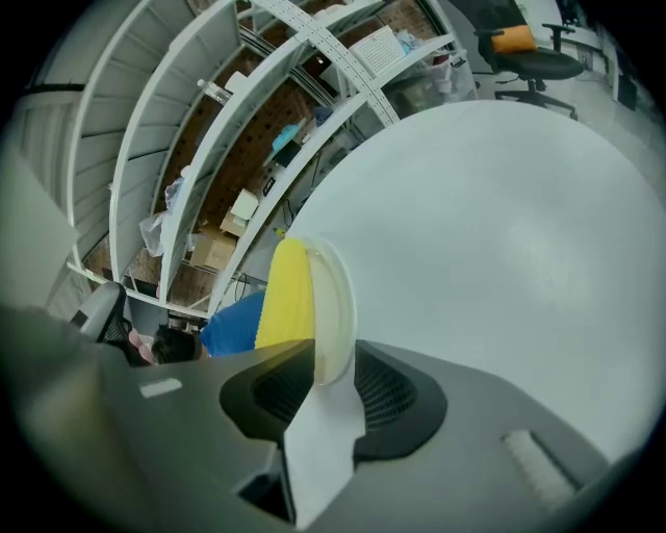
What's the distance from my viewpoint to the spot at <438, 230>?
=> 10.7 centimeters
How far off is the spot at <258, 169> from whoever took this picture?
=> 110.6 centimeters
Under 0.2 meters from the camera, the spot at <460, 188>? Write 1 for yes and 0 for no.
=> 1
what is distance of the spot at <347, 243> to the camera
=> 17.0 centimeters
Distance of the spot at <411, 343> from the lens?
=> 9.6 centimeters
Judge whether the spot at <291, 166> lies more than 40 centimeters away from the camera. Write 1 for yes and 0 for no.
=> 1
